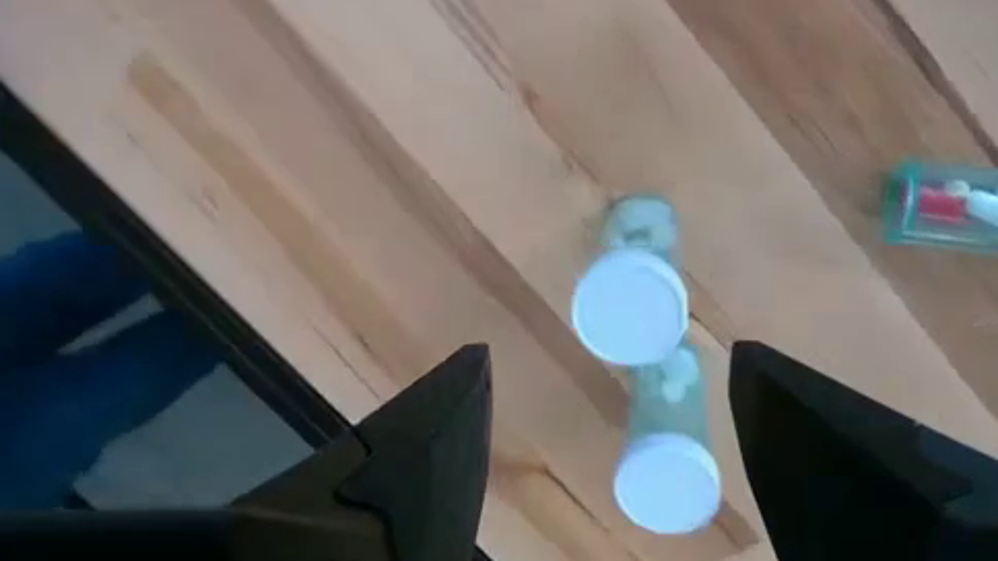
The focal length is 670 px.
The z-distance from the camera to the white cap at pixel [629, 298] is 14.8 centimeters.
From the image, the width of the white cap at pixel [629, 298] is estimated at 2.6 centimeters.
